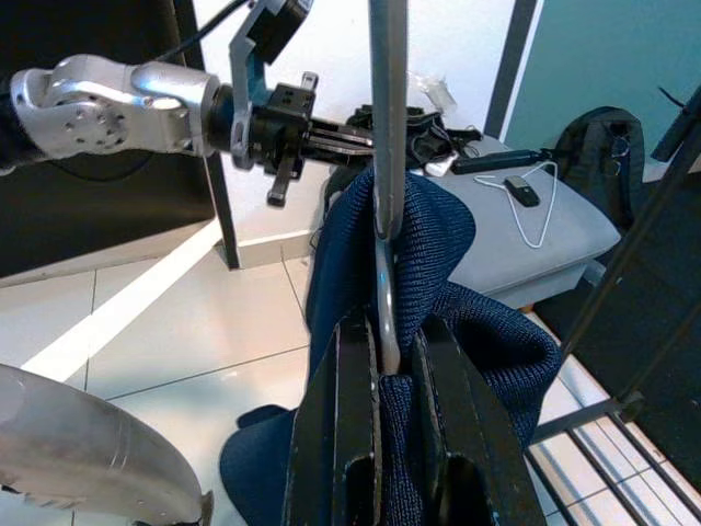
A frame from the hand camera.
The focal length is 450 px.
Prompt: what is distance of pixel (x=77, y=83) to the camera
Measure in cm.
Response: 27.1 centimeters.

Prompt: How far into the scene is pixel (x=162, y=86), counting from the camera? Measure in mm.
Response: 282 millimeters.

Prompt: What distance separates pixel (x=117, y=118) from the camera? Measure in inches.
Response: 11.3 inches.

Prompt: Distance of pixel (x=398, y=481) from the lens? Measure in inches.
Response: 2.8 inches.

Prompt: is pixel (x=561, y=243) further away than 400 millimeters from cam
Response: Yes.

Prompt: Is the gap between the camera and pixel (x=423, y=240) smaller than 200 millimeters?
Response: Yes.

